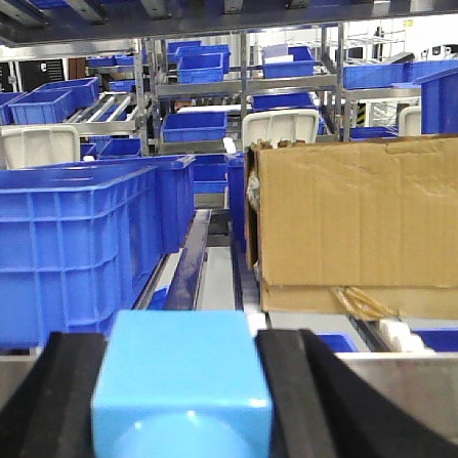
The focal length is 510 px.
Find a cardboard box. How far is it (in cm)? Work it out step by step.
Position in the image: (377, 220)
Edges: (375, 141), (375, 319)
Apparent size = 319 - 141 = 178 px
Actual size: about 18.7 cm
Distance from the camera = focal length * actual size / apparent size = 510 * 18.7 / 178 = 53.6 cm
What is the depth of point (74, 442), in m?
0.078
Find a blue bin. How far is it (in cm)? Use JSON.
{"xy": [2, 247], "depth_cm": 48.0}
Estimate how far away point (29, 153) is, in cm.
263.9
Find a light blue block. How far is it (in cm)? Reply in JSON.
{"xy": [183, 410], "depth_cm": 8.5}
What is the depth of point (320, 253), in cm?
53.5
